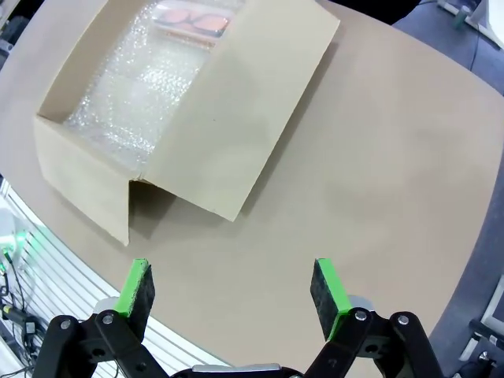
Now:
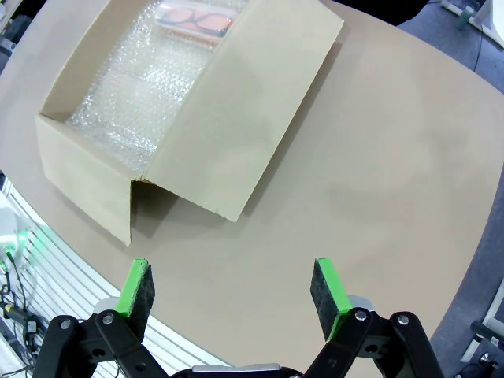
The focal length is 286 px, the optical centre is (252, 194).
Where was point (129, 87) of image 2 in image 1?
[126, 88]
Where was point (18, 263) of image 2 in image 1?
[16, 264]
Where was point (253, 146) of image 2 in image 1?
[250, 146]
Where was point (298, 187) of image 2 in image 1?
[295, 187]
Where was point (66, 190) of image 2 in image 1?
[64, 191]
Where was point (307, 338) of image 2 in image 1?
[305, 336]
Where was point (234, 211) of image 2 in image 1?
[231, 210]
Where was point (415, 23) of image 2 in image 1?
[411, 22]
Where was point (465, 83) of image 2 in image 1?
[461, 82]
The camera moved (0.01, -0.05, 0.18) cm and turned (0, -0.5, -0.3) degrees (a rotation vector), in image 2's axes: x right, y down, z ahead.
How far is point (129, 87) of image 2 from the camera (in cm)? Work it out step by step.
Same point in image 1: (126, 88)
Lens distortion: too large to triangulate
Depth ≈ 43.6 cm
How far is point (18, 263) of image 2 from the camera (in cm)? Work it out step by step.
Same point in image 1: (16, 264)
Lens distortion: too large to triangulate
Depth ≈ 61.8 cm
